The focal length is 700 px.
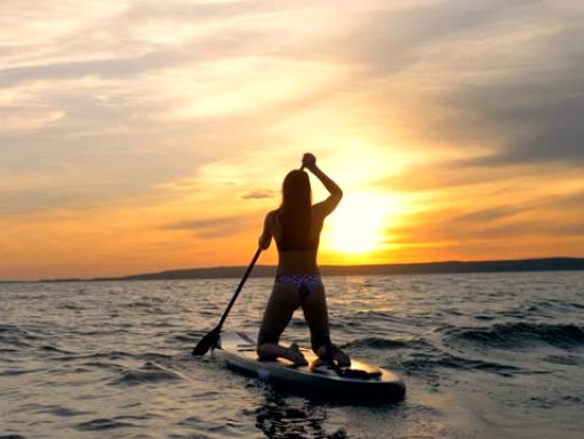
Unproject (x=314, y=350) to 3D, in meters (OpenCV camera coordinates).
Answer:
(0.31, 1.79, 9.64)

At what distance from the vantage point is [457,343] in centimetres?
1507

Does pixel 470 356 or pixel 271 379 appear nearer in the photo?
pixel 271 379

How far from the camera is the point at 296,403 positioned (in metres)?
8.47

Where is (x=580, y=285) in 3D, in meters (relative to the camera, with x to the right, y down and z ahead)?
(25.49, 5.85, 62.97)

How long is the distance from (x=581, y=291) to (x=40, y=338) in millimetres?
39945

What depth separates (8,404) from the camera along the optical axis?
28.6ft

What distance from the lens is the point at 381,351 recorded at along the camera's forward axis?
45.3ft

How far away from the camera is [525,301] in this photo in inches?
1325

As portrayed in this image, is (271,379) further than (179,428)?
Yes

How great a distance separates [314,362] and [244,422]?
75.9 inches

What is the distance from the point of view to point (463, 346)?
14822 millimetres

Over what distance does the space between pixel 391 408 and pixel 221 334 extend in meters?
5.53

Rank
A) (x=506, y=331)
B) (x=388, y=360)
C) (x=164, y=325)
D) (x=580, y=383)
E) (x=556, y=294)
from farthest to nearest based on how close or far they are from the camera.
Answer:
(x=556, y=294), (x=164, y=325), (x=506, y=331), (x=388, y=360), (x=580, y=383)

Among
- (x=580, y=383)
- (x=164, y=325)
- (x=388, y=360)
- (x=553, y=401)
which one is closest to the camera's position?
(x=553, y=401)

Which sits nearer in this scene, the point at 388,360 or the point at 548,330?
the point at 388,360

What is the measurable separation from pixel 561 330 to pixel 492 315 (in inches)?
264

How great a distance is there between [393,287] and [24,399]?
63.6m

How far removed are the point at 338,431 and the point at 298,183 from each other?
3225mm

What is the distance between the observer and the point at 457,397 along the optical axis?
9.13 metres

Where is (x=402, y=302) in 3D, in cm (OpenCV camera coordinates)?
(548, 413, 3512)

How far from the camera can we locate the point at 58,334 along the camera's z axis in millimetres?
18336

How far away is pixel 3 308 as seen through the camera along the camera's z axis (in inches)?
1322
